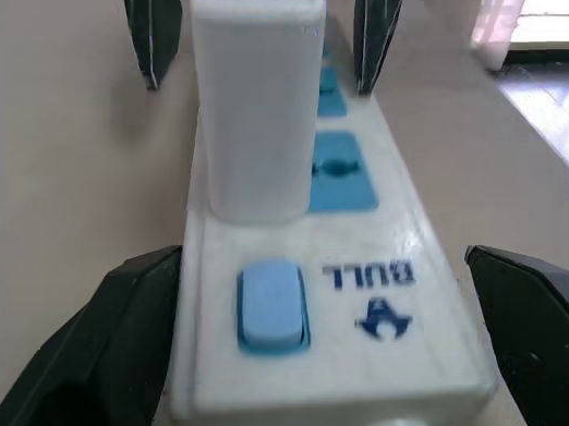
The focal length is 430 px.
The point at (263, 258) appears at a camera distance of 9.7 cm.
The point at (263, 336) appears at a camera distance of 8.0 cm.
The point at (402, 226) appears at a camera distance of 10.7 cm.
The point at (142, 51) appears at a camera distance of 14.9 cm.
